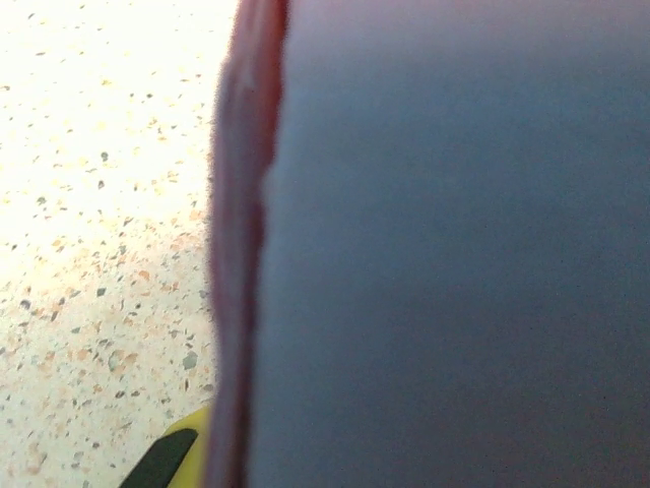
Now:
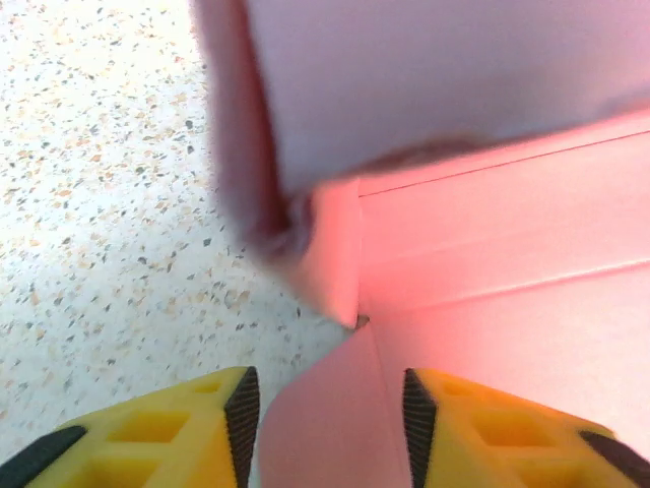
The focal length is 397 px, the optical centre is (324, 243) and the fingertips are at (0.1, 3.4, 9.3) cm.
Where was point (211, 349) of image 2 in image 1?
[85, 417]
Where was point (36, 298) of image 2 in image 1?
out of view
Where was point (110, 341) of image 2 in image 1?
out of view
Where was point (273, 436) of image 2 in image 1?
out of view
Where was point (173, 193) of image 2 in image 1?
[73, 231]
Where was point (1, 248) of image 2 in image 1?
out of view
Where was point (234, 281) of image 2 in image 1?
[122, 339]
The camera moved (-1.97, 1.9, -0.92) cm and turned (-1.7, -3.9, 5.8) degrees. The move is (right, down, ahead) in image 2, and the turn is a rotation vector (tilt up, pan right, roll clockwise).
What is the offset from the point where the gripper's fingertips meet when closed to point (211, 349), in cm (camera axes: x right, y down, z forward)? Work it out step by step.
Same point in image 1: (85, 417)
Lens distortion: small
With the camera's turn undone = (85, 417) rotated by (1.7, 3.9, -5.8) degrees = (140, 418)
Disparity in x = 140 - 211 = -71 px
Pixels from centre = 140 - 324 = -184 px
Depth = (focal length * move right - pixels from centre * move ahead) / disparity = (397 * (-1.97) - (-184) * (-0.92)) / (-71) = (-782.09 - 169.28) / (-71) = -951.37 / (-71) = 13.4 cm
Right of the camera = (x - centre x) * depth / focal length = (211 - 324) * 13.4 / 397 = -3.8 cm
Down from the camera = (y - centre y) * depth / focal length = (349 - 243) * 13.4 / 397 = 3.6 cm
From the fingertips = (right, down, depth) - fingertips = (-3.8, 3.6, 13.4) - (0.1, 3.4, 9.3) = (-3.9, 0.2, 4.1) cm
Is that point where the fingertips would close? no
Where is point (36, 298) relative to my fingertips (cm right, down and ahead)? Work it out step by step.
Same point in image 1: out of view, so can't triangulate
Estimated depth ~ 14.8 cm
Right of the camera ~ -10.9 cm
Down from the camera ~ 2.1 cm
From the fingertips = (right, down, depth) - fingertips = (-10.9, 2.1, 14.8) - (0.1, 3.4, 9.3) = (-11.0, -1.3, 5.5) cm
Is that point where the fingertips would close? no
